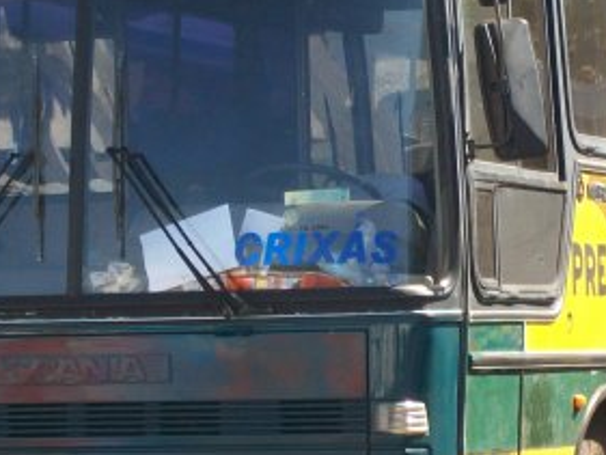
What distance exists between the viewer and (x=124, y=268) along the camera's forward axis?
34.6ft

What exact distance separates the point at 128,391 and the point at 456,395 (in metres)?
1.20

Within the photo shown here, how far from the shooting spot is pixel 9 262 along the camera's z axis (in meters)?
10.7

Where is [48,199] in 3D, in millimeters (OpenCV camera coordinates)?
(-936, -103, 10621)

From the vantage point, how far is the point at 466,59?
10.6 metres

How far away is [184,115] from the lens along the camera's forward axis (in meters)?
10.5

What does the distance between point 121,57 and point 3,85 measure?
0.49 metres

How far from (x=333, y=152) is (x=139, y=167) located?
0.72 m

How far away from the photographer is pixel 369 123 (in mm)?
10403

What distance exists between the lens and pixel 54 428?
10.6 m

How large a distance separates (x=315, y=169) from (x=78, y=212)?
0.91 meters

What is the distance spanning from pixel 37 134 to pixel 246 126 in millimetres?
807

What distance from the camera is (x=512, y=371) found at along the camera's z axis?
10978mm

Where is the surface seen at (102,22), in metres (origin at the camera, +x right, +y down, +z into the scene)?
(-0.74, -0.76, 10.68)

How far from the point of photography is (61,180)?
10.6m

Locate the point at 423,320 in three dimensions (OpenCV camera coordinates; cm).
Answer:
(43, 33, 1026)

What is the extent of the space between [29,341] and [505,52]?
2049mm

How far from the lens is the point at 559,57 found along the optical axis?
11734mm
